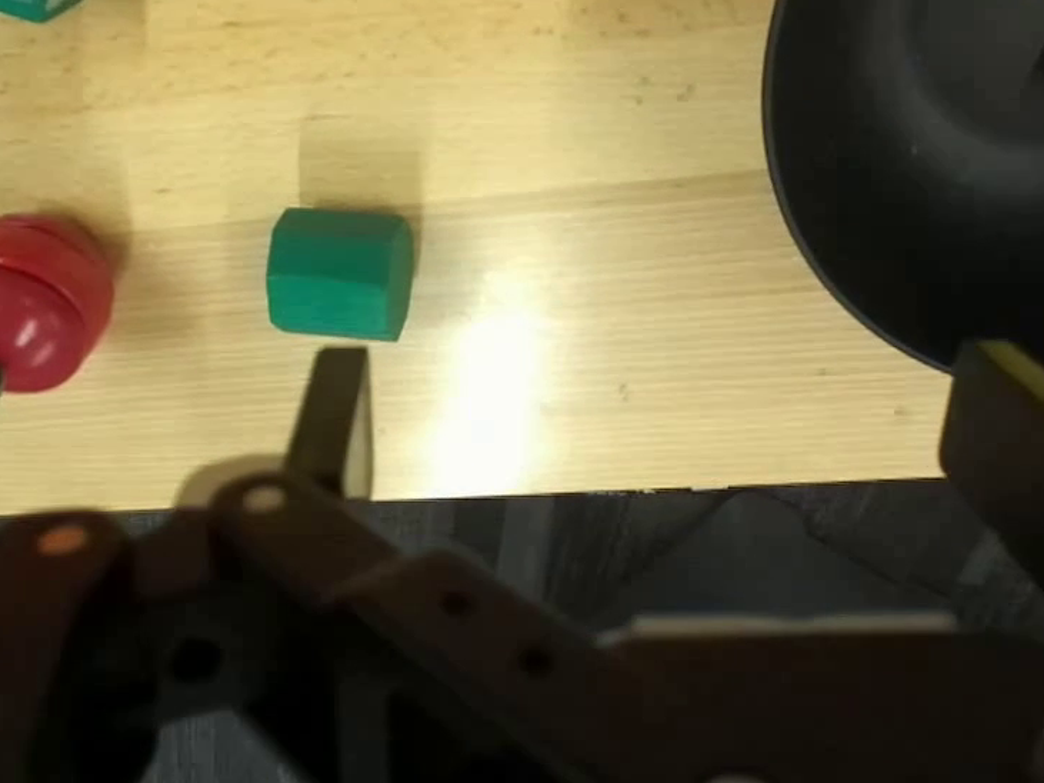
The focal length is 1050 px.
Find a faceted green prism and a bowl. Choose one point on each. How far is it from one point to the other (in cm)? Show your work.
Faceted green prism: at (337, 276), depth ≈ 30.8 cm
Bowl: at (1009, 282), depth ≈ 28.3 cm
Offset across the image ≈ 18.5 cm
Depth offset = 30.8 - 28.3 = 2.5 cm
Total distance = √(offset across the image² + depth offset²) = √(18.5² + 2.5²) = 18.7 cm
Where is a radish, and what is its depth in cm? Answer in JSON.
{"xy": [19, 305], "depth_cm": 31.4}
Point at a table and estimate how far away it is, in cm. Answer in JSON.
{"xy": [581, 82], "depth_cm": 30.2}
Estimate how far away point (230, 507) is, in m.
0.110
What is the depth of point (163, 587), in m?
0.108
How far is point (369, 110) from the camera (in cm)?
31.5
